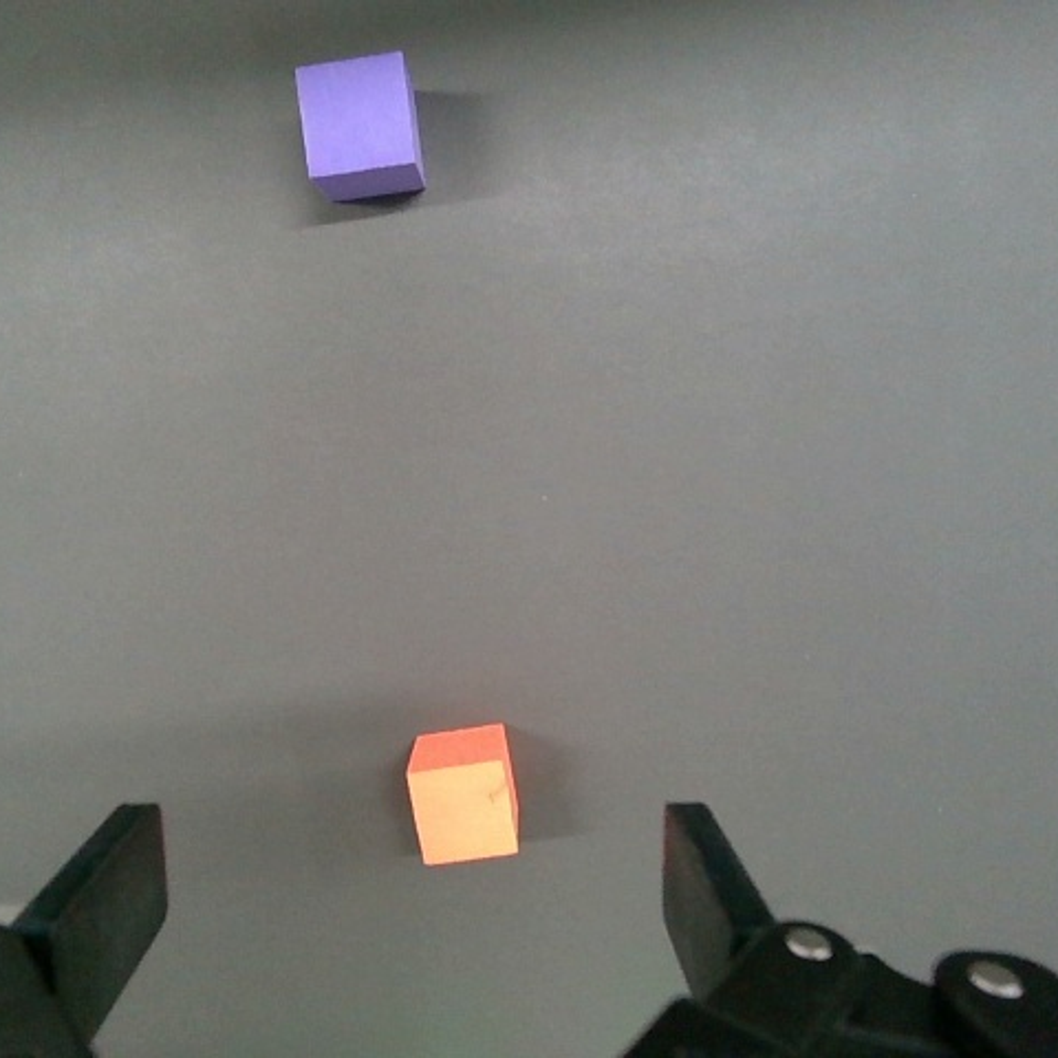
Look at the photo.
What's the 3D distance the orange block at pixel (463, 794) to the purple block at pixel (355, 124)? Tell me briefly.
Estimated: 39.7 cm.
Give your best guess for how wide the orange block at pixel (463, 794) is. Answer in a sentence.
My estimate is 6.6 cm.
Need depth of the orange block at pixel (463, 794) from the camera. Tell me briefly.
Roughly 52.8 cm.
